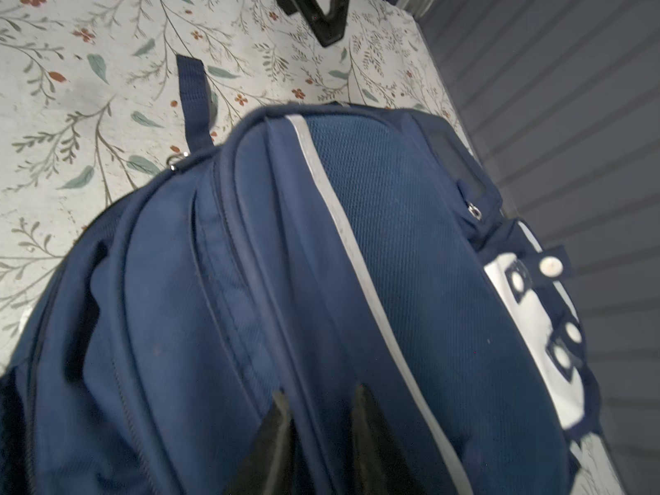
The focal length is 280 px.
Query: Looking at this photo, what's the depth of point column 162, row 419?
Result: The depth is 9 cm.
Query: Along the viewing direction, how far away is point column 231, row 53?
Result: Looks like 32 cm.
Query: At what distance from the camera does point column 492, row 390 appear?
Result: The camera is 16 cm from point column 492, row 390.
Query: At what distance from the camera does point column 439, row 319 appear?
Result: I'd say 15 cm.
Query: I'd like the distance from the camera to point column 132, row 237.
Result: About 11 cm.
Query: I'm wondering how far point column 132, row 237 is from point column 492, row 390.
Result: Roughly 19 cm.
